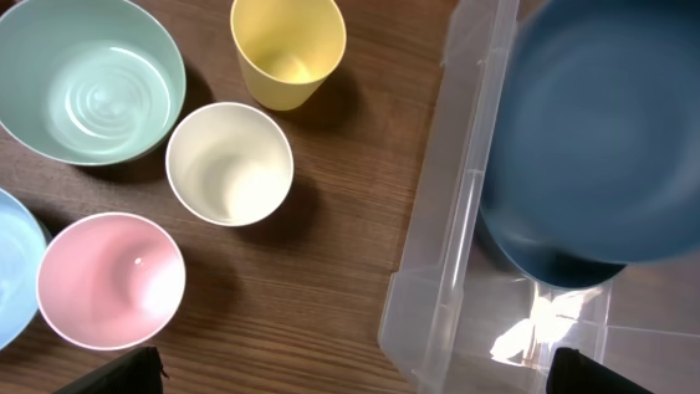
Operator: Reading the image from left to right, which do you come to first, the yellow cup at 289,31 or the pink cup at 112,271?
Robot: The pink cup.
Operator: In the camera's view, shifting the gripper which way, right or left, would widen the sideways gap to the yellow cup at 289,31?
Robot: Right.
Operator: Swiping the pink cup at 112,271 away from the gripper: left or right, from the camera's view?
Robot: Left.
